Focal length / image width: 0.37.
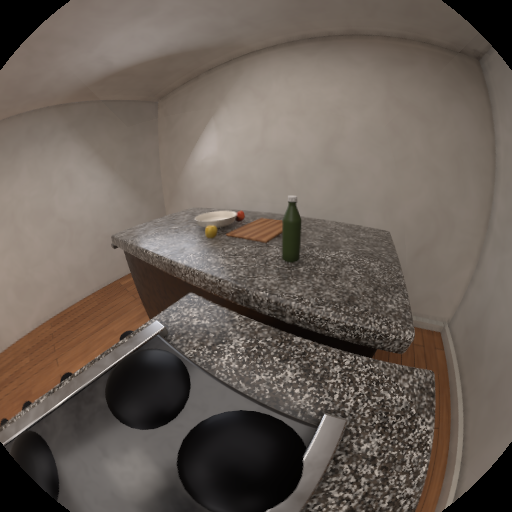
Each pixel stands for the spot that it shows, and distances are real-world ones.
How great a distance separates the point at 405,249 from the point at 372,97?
50.09 inches

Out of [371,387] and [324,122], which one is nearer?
[371,387]

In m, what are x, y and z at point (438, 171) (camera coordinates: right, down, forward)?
(1.389, -0.643, 0.867)

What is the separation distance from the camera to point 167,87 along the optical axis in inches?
65.33

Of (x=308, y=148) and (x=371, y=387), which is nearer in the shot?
(x=371, y=387)

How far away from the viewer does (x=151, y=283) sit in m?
1.10

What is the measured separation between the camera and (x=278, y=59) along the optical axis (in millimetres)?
1087

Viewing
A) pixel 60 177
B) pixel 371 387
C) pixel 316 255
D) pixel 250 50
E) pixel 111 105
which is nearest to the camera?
pixel 371 387

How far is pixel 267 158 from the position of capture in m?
1.62

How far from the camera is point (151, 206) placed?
104.56 inches

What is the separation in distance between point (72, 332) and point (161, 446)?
7.624 ft

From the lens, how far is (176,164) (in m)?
2.27

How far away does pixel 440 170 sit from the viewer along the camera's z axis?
0.85 metres

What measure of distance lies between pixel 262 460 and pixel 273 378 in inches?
5.93

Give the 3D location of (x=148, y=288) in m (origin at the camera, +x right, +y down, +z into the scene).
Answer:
(-0.755, 0.228, 1.179)

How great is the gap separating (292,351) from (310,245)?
1.833 ft

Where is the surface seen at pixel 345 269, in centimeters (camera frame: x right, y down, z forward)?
(30.9, 4.7, 60.8)

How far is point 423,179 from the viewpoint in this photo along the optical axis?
3.187 feet

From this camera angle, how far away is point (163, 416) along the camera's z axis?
0.597ft

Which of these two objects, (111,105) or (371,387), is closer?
(371,387)

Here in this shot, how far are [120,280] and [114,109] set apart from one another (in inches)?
100.17

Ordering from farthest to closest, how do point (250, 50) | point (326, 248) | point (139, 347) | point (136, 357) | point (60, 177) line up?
point (60, 177), point (250, 50), point (326, 248), point (139, 347), point (136, 357)

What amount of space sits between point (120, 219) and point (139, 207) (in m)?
0.36
